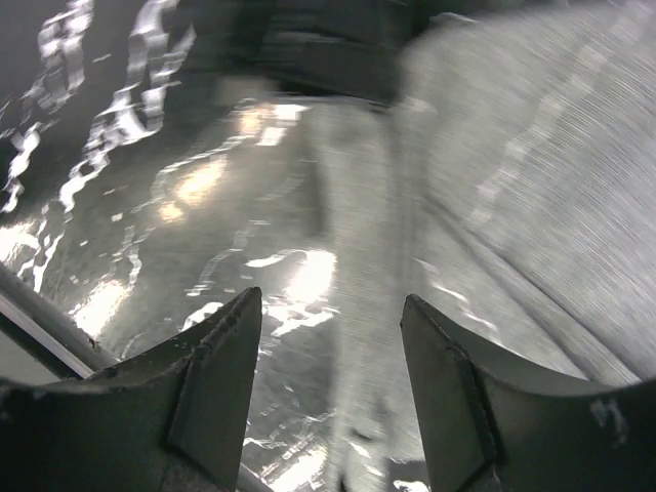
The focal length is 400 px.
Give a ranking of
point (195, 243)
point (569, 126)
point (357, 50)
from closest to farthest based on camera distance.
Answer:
point (357, 50)
point (569, 126)
point (195, 243)

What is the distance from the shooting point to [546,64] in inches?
7.19

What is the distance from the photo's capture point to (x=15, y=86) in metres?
0.22

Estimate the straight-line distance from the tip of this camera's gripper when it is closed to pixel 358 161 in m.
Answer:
0.09

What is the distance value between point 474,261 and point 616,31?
121 mm

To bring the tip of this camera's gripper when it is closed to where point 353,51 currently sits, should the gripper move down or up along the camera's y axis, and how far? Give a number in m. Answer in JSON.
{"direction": "up", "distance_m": 0.095}

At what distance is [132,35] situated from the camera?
0.20 metres

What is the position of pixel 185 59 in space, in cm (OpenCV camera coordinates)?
(-7.6, -9.8, 20.5)

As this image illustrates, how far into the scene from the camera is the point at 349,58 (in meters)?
0.15

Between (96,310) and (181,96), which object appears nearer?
(181,96)

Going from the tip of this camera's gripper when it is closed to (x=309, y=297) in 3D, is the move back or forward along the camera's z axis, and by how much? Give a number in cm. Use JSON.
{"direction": "forward", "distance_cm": 8.3}

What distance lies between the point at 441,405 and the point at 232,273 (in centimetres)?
16.5

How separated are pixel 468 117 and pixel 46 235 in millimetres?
254

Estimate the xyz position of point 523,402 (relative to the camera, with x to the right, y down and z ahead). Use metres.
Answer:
(0.026, 0.021, 0.055)

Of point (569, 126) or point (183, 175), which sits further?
point (183, 175)

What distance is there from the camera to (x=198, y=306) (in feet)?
0.80

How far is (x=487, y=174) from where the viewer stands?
20.0cm

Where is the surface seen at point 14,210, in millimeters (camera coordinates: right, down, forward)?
(-195, -24, 244)

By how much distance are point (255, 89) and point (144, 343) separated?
0.17m

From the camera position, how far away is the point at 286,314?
9.36 inches

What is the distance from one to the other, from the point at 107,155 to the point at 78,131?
0.067ft

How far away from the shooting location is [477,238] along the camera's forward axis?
21.0 centimetres

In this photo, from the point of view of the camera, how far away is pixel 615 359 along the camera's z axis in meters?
0.22

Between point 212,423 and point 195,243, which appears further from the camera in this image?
point 195,243

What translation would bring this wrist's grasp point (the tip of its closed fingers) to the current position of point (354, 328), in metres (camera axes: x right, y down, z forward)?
(0.015, 0.026, 0.085)

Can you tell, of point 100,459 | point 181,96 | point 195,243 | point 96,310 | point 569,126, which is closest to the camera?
point 100,459

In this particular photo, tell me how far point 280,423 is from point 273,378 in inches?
1.34
